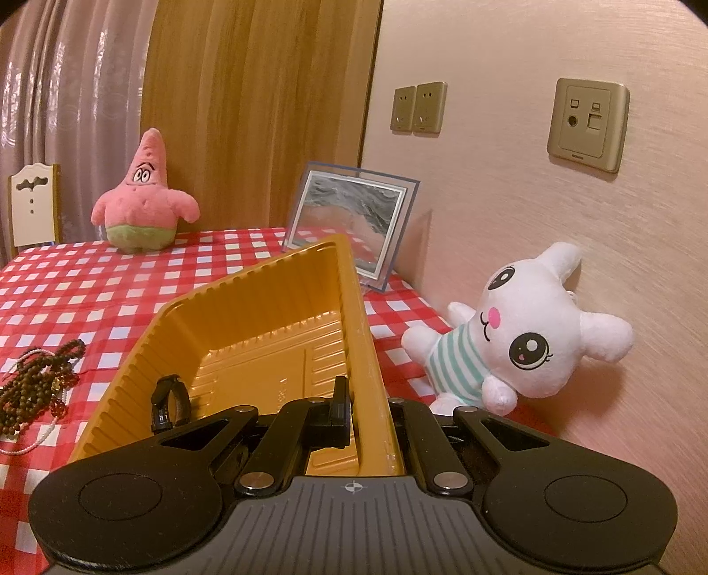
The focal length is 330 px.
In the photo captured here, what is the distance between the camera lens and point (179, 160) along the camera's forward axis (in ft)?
1.88

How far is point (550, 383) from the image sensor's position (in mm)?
197

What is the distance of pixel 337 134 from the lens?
0.66 meters

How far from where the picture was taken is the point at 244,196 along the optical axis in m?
0.66

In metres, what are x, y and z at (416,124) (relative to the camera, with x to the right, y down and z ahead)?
(0.102, -0.294, 0.477)

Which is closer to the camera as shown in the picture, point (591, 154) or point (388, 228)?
point (591, 154)

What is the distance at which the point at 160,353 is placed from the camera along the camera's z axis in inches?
9.42

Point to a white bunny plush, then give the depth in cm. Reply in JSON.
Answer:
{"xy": [522, 328], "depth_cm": 20.8}

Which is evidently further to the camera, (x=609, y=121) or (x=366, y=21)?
(x=366, y=21)

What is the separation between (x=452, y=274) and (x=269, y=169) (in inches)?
18.01

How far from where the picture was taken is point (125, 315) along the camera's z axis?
0.36m

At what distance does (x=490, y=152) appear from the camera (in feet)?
1.11

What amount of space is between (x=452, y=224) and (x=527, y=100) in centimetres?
20.1

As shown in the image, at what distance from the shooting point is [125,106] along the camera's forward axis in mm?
1022

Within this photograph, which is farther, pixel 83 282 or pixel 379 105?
pixel 379 105

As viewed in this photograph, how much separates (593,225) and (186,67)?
0.73m

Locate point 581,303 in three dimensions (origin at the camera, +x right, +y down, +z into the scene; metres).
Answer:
(0.205, -0.001, 0.246)

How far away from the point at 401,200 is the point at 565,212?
0.799 feet
